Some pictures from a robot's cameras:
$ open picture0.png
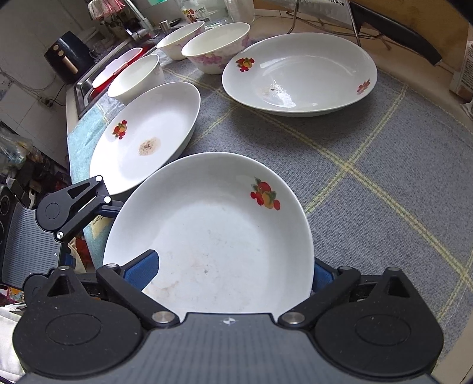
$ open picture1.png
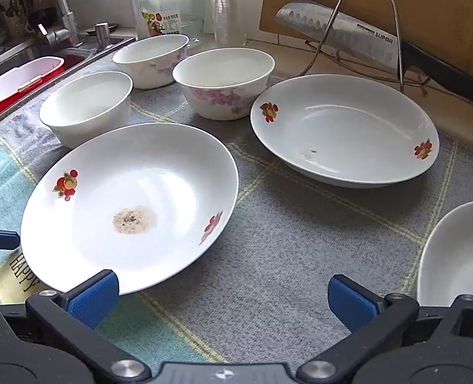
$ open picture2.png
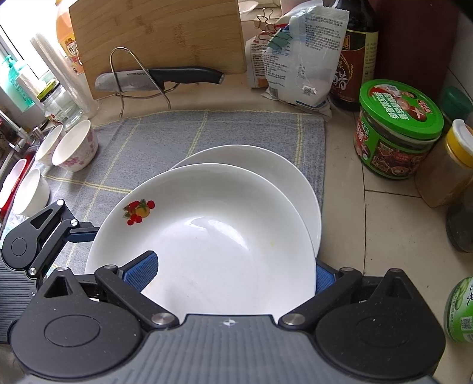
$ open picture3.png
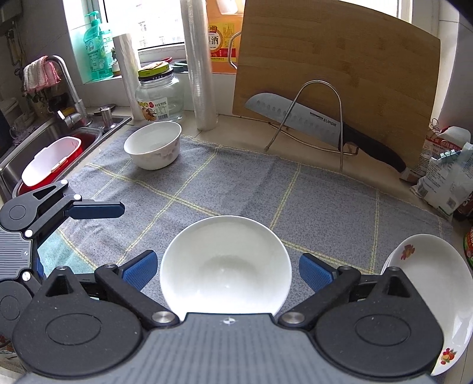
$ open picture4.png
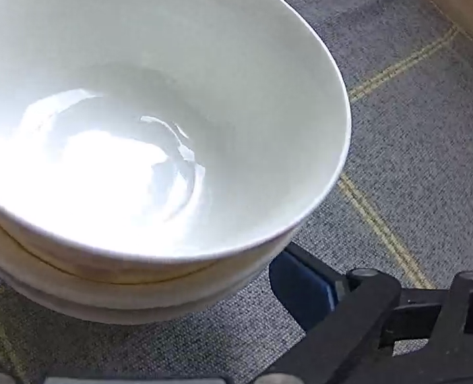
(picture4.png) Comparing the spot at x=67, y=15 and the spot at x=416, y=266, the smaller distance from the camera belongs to the spot at x=67, y=15.
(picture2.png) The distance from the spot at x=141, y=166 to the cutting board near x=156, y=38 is 22 centimetres.
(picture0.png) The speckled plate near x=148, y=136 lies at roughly 28 centimetres from the camera.
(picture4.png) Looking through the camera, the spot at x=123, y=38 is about 14 centimetres away.
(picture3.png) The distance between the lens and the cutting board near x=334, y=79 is 28 centimetres.
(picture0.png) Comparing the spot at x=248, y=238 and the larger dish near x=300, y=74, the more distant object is the larger dish near x=300, y=74.
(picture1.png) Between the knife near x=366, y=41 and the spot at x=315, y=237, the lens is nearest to the spot at x=315, y=237.
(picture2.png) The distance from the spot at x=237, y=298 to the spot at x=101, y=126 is 47 centimetres.
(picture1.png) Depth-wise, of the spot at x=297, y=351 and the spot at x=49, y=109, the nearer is the spot at x=297, y=351.
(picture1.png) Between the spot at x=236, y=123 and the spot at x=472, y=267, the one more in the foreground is the spot at x=472, y=267.
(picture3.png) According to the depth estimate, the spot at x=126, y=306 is 6 centimetres from the camera.
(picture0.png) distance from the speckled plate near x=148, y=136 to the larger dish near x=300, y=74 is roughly 22 centimetres
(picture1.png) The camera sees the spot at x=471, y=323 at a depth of 7 centimetres.
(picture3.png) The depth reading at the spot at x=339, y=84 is 28 centimetres.
